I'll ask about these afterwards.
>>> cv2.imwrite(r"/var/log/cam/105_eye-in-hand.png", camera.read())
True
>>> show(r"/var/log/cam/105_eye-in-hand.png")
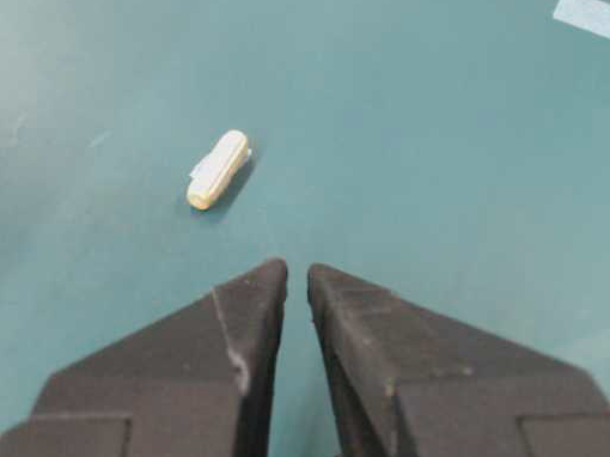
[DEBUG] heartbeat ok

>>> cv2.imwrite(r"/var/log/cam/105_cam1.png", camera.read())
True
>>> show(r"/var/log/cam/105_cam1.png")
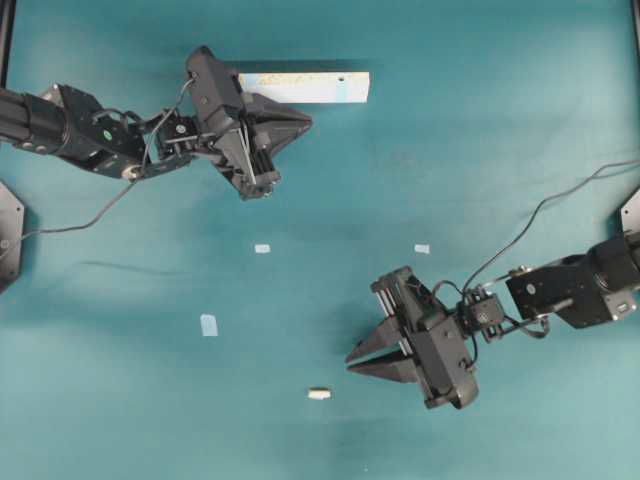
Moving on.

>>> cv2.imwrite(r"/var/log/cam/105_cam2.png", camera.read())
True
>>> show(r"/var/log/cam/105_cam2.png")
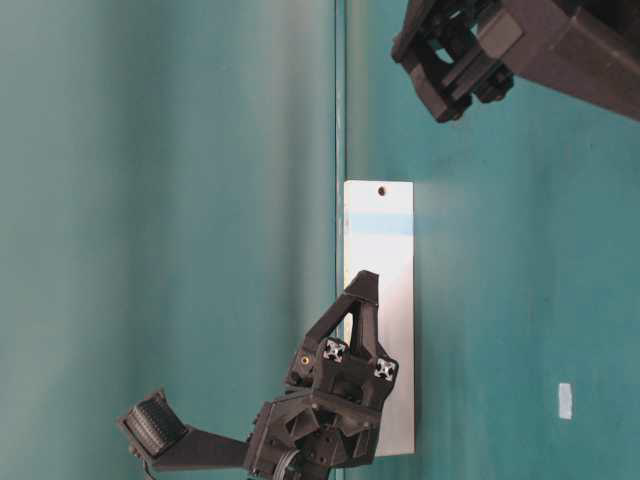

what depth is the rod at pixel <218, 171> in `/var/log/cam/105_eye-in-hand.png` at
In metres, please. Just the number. 0.207
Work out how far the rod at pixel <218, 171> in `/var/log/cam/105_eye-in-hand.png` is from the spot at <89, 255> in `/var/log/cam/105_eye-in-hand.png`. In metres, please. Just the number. 0.041
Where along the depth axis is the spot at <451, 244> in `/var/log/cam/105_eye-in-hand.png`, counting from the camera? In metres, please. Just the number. 0.216
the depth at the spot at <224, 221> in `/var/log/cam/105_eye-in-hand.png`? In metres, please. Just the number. 0.205
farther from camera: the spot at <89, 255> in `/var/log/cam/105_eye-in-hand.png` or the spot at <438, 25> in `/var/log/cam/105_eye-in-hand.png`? spot at <438, 25> in `/var/log/cam/105_eye-in-hand.png`
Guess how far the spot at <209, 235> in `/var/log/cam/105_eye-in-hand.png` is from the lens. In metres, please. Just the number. 0.202
